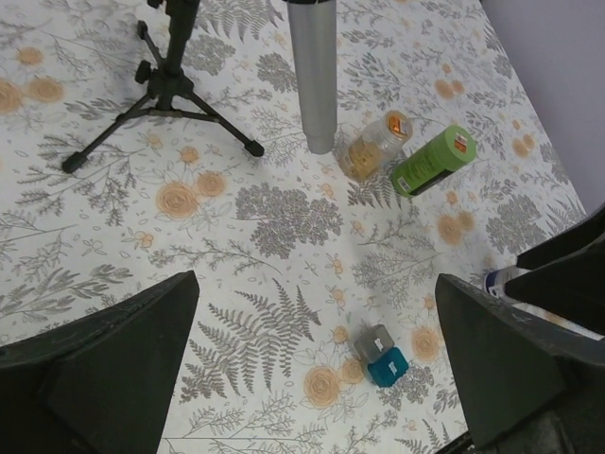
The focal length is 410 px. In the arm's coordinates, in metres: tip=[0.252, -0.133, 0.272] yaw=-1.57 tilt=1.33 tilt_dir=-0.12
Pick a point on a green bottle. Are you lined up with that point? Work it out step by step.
Green bottle: at (447, 151)
Going straight down, the gripper lands at: (187, 361)
Gap right in the picture ~ 0.243 m
Gap up in the picture ~ 0.234 m
Picture right, in the arm's axes = (cos(yaw), sin(yaw)) = (cos(-1.57), sin(-1.57)) = (0.001, -1.000)
Picture up, in the arm's axes = (-sin(yaw), cos(yaw)) = (1.000, 0.001)
Move = gap right * picture right + gap up * picture up = 0.243 * (0.001, -1.000) + 0.234 * (1.000, 0.001) = (0.234, -0.243) m
New position = tip + move = (0.252, -0.133) + (0.234, -0.243) = (0.486, -0.376) m
Distance to move = sqrt(0.234**2 + (-0.243)**2) = 0.337 m
Lined up (within 0.02 m)? 0.337 >= 0.02, so no
